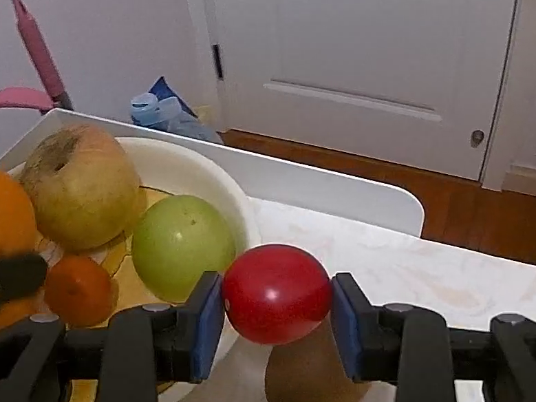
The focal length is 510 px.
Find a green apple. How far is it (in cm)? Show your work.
Location: (184, 246)
Endpoints: (138, 274), (221, 213)
Apparent size = √((221 − 138)² + (274 − 213)²) = 103 px
True size ≈ 5.4 cm
Distance from the camera = focal length × true size ÷ apparent size = 510 × 5.4 ÷ 103 = 26.7 cm
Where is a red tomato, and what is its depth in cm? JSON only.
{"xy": [277, 303], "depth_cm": 12.8}
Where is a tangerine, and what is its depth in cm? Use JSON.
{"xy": [79, 291], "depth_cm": 24.7}
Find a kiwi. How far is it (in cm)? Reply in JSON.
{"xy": [315, 384], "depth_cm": 21.1}
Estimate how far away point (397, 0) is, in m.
1.108
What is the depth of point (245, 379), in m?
0.243
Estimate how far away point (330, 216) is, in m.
0.310
